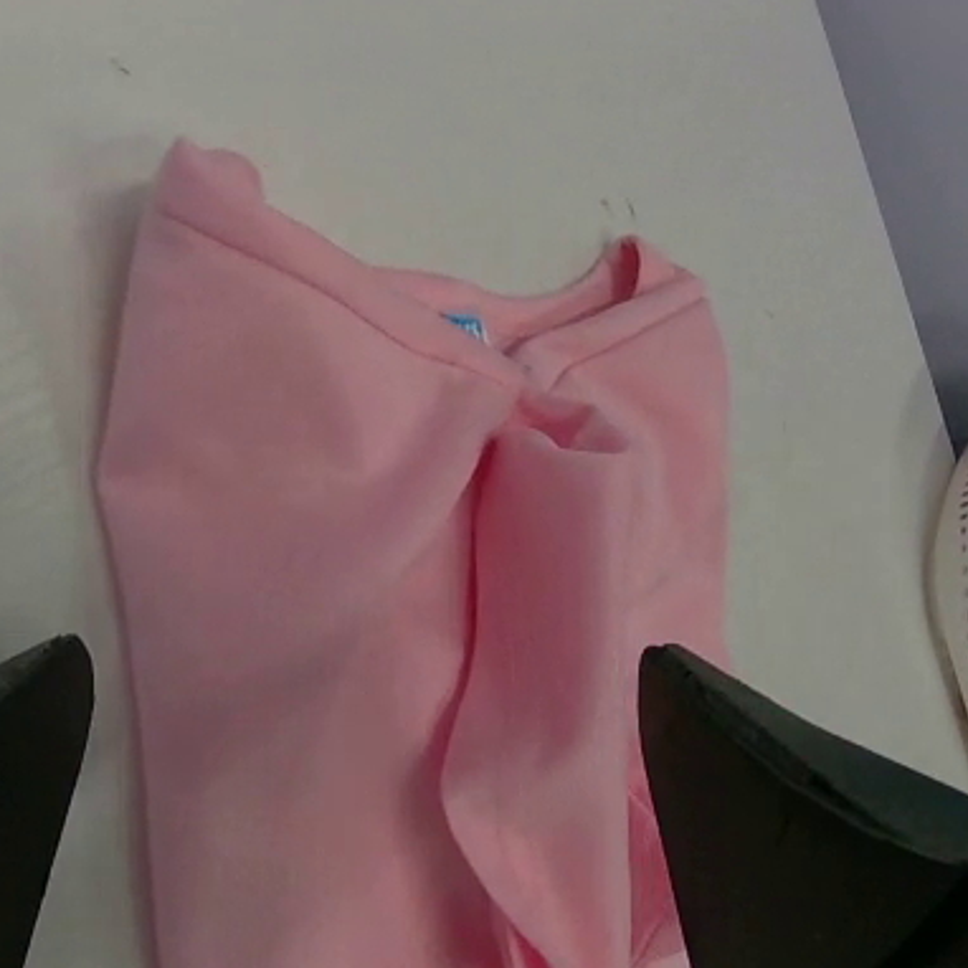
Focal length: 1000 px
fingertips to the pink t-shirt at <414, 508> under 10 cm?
Yes.
